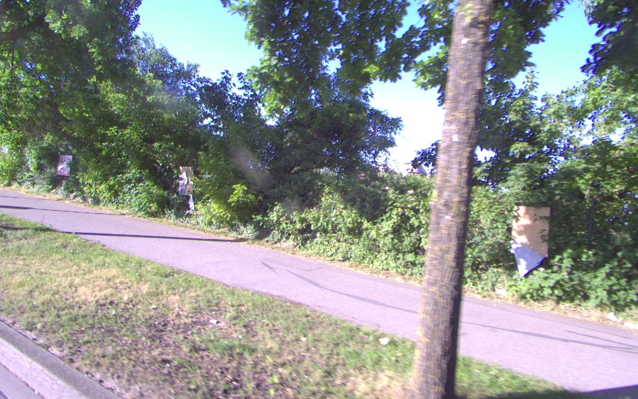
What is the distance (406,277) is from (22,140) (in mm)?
20370

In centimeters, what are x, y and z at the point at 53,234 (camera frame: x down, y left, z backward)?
(74, 572, -856)

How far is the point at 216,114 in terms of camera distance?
12368mm

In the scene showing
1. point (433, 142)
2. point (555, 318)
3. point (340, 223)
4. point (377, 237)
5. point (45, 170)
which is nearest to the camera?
point (555, 318)

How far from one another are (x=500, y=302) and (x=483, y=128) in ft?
16.4

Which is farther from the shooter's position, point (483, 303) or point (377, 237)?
point (377, 237)

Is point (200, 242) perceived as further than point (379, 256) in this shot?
Yes

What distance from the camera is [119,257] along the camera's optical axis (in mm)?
7110

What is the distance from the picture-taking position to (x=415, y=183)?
836cm

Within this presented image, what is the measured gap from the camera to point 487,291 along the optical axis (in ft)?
23.0

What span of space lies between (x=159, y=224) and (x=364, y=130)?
6809mm

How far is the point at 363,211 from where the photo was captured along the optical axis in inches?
346

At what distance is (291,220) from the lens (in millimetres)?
9905

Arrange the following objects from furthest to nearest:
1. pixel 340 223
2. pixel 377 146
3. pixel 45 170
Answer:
pixel 45 170, pixel 377 146, pixel 340 223

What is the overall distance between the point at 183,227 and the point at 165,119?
12.6 feet

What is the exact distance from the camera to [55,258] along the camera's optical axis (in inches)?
256

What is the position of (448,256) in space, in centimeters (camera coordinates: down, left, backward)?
(37, -88, -256)

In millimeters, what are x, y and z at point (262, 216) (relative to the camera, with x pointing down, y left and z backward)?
(399, 1389, -9546)

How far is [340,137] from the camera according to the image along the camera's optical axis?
11.8 metres

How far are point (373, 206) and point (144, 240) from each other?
532cm

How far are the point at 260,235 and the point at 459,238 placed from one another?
8.19m

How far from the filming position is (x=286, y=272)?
23.9 feet

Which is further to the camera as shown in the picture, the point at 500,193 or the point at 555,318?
the point at 500,193
